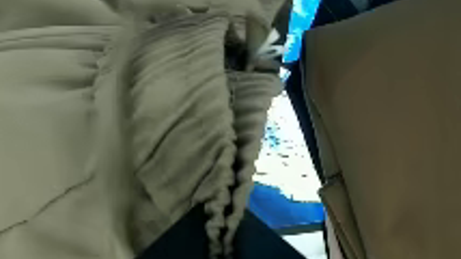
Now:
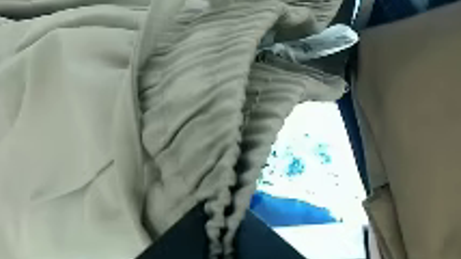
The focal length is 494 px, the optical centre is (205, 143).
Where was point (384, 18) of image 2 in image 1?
[329, 19]
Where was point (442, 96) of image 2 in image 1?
[384, 88]
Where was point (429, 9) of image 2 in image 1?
[370, 10]
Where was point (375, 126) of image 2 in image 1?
[327, 118]
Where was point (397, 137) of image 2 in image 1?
[346, 127]
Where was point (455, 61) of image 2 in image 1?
[394, 56]
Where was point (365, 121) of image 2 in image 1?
[317, 115]
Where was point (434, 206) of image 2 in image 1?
[382, 190]
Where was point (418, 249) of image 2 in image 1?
[371, 232]
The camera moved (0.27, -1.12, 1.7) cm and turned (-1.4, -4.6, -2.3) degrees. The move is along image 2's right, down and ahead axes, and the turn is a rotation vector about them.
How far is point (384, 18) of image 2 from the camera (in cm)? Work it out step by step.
Match in image 1: (329, 19)
Lens distortion: small
With the camera's turn undone = (329, 19) rotated by (1.4, 4.6, 2.3) degrees = (378, 9)
Parallax in y = 9 - 18 = -9 px, too small to triangulate
Estimated depth ~ 35.1 cm
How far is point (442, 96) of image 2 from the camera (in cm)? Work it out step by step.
Match in image 1: (384, 88)
Lens distortion: small
With the camera's turn undone = (384, 88) rotated by (1.4, 4.6, 2.3) degrees = (433, 82)
Parallax in y = 82 - 96 = -14 px
Pixels from centre = 82 - 143 = -61 px
Depth = (focal length * move down - pixels from centre * move ahead) / parallax = (494 * (-1.12) - (-61) * 1.7) / (-14) = (-553.28 - (-103.7)) / (-14) = -449.58 / (-14) = 32.1 cm
